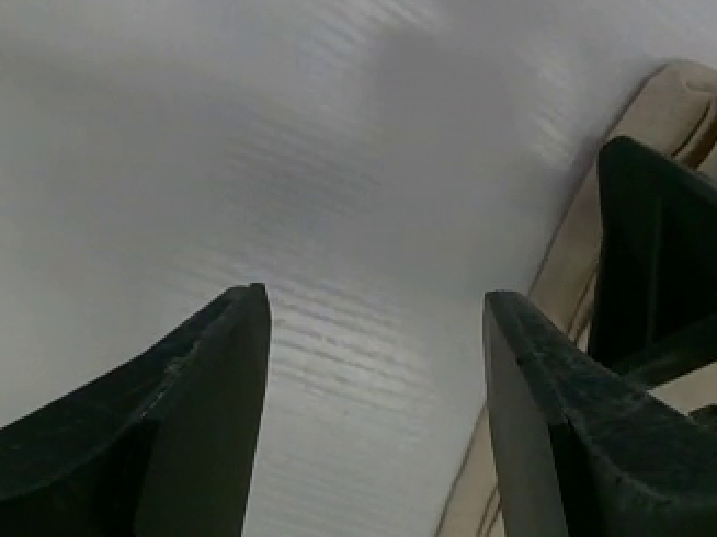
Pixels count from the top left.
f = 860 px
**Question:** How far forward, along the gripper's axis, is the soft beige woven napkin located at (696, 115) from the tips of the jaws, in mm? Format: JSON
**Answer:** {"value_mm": 126}

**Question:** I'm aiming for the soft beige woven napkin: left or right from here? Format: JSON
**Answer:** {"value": "right"}

